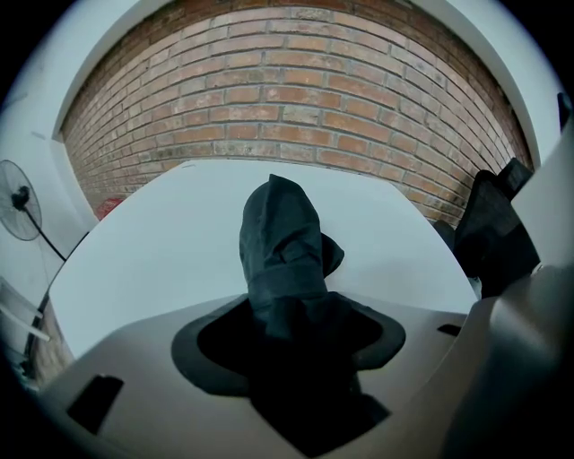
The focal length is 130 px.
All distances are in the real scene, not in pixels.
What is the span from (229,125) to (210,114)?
8.0 cm

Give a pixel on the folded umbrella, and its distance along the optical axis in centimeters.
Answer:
(280, 238), 10.4 centimeters

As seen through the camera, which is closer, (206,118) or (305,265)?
(305,265)

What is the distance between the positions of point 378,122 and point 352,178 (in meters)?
0.208

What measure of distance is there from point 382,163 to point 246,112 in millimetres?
478

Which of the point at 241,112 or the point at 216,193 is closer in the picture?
the point at 216,193

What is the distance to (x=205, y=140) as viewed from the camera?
386mm

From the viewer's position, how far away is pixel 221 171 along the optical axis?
348 millimetres

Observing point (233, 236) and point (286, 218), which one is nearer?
point (286, 218)

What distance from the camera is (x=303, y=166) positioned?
41.3 cm

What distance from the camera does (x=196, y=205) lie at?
22.9 centimetres

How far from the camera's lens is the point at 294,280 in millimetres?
94

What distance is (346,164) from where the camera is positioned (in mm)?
412

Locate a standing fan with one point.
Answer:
(18,207)

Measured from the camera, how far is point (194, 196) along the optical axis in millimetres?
250

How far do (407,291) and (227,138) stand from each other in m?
0.582

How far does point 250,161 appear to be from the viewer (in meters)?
0.416

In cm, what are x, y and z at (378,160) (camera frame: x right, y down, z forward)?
(30.6, -23.6, 38.6)

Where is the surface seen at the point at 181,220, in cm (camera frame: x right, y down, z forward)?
(-18.3, -1.5, 19.8)
